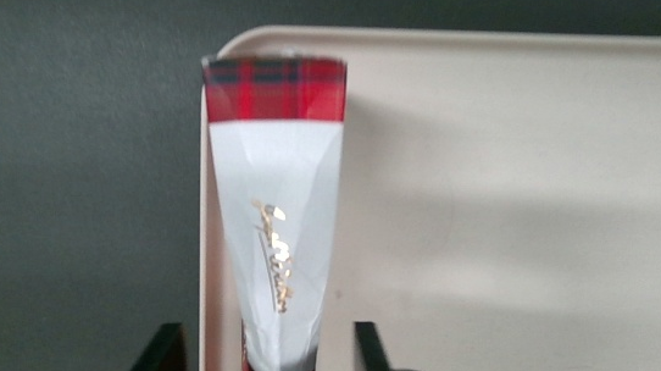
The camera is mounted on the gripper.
in-plane offset from the gripper axis to the red cookie box at (271, 194) - 0.4 centimetres right and 5.3 centimetres up.
L/R of the cream-white tray at (490, 254) w.r.t. gripper - Right.
